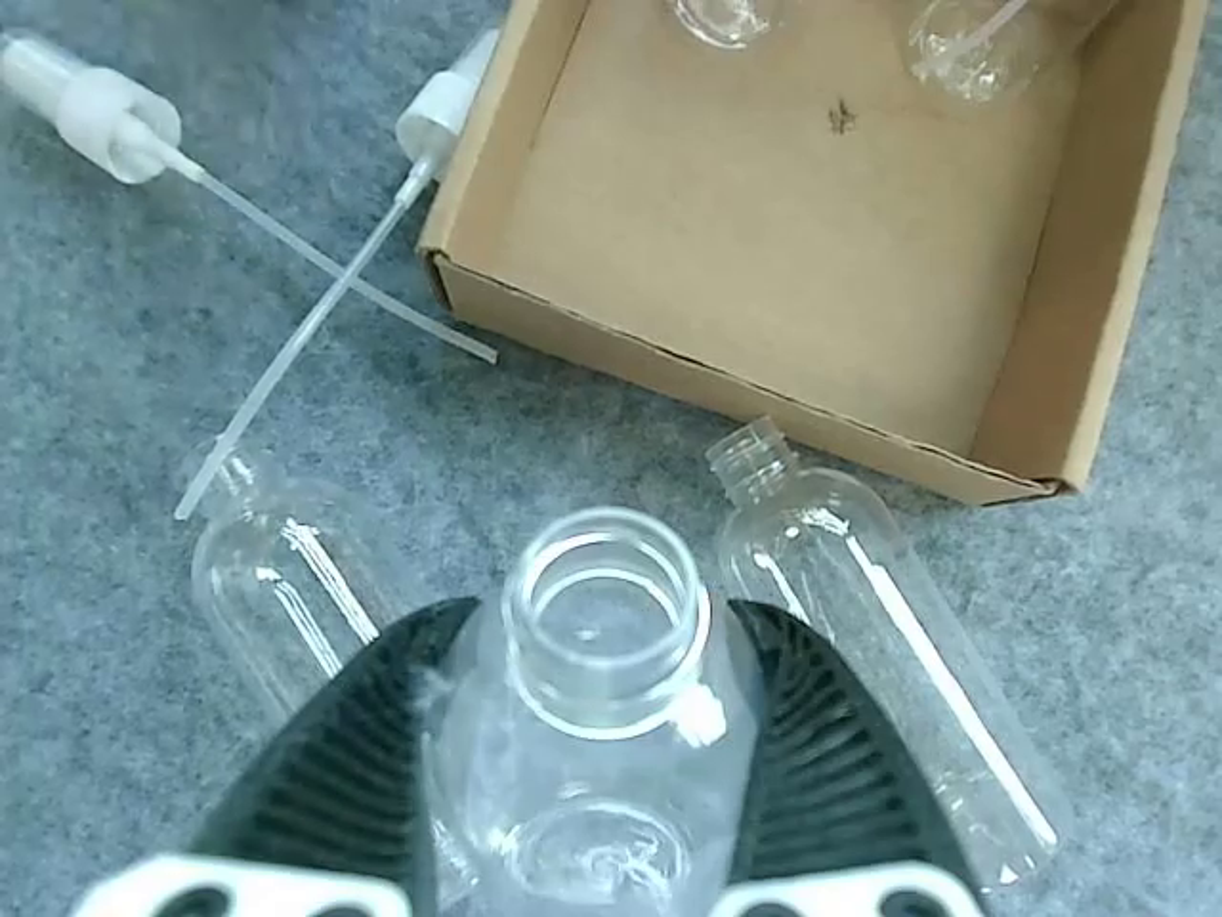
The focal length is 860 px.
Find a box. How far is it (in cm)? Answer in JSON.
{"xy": [766, 249], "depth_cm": 23.4}
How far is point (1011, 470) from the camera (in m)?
0.206
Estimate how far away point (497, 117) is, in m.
0.191
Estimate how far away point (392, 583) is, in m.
0.213
